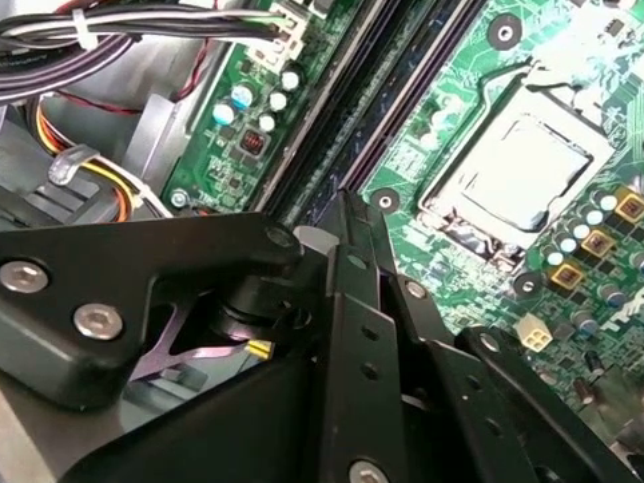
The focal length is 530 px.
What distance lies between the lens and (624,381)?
25.2 cm

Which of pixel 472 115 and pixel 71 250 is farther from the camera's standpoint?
pixel 472 115

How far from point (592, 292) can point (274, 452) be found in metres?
0.209

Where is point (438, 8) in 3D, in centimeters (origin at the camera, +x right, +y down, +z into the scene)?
(3.9, -7.8, 18.0)

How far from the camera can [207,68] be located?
0.678ft

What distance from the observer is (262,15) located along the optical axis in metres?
0.161

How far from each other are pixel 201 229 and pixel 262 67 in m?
0.107

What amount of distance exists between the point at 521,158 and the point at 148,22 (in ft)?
0.459

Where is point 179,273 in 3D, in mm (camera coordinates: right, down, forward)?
(-25, 6, 91)

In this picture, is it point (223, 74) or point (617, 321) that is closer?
point (223, 74)

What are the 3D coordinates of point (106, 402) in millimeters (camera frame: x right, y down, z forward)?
(-30, 22, 71)

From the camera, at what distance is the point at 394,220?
224 millimetres

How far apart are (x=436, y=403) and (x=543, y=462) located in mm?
26

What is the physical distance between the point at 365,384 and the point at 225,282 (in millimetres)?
38

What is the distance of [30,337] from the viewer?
0.065 meters

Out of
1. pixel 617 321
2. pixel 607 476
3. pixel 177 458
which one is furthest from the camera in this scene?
pixel 617 321

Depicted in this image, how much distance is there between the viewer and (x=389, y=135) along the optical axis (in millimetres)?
203

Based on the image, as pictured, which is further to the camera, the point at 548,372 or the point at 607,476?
the point at 548,372

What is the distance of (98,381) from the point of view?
0.068 meters

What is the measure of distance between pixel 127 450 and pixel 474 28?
180 mm

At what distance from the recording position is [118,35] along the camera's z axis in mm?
152

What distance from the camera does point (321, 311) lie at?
10.3cm

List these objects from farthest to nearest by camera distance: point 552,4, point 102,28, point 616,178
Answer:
point 616,178
point 552,4
point 102,28
